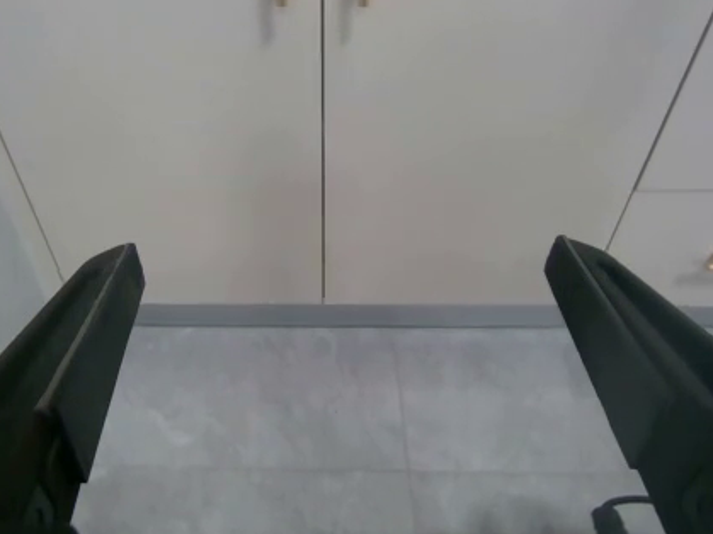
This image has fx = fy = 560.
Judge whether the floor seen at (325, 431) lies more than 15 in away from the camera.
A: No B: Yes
B

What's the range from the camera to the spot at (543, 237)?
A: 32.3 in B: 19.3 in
A

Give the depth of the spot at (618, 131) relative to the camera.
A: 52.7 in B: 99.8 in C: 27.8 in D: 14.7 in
C

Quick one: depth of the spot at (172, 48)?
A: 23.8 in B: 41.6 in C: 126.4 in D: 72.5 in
A

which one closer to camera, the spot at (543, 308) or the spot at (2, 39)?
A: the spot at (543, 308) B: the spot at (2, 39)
B

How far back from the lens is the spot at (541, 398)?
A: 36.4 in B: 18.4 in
A

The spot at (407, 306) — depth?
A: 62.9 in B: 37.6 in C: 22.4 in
B

